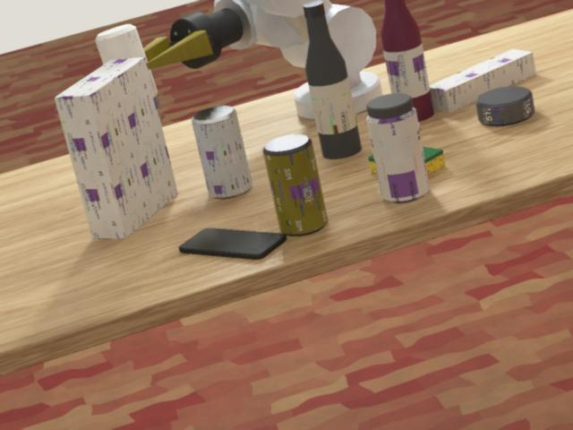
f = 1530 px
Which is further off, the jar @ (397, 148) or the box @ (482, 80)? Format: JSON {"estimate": "box"}
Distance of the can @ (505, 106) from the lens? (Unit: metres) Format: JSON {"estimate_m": 2.24}
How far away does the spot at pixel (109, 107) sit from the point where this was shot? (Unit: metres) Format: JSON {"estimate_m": 2.11}
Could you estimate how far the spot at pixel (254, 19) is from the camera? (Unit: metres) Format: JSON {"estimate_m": 2.36}
